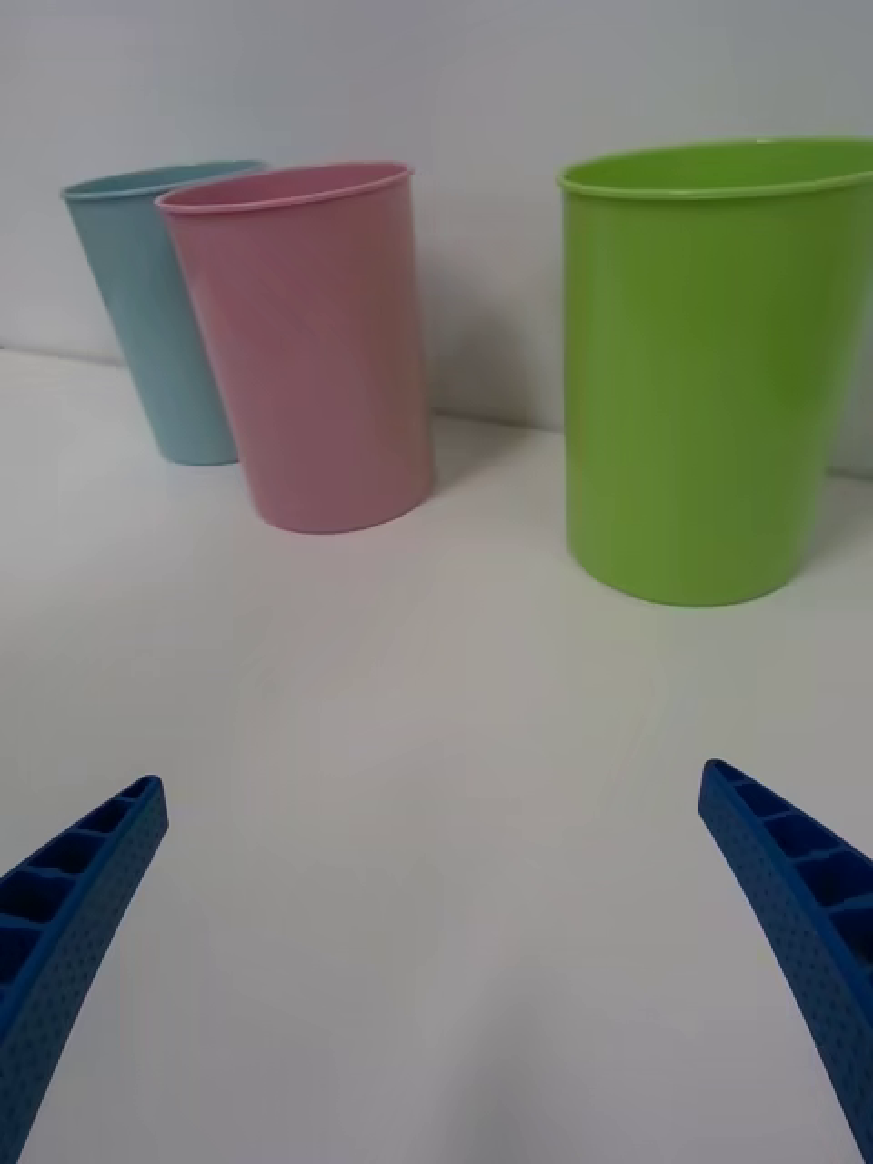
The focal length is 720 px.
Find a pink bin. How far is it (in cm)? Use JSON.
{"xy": [310, 324], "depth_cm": 42.6}
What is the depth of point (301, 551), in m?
0.508
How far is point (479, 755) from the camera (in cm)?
34.6
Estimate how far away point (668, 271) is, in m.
0.311
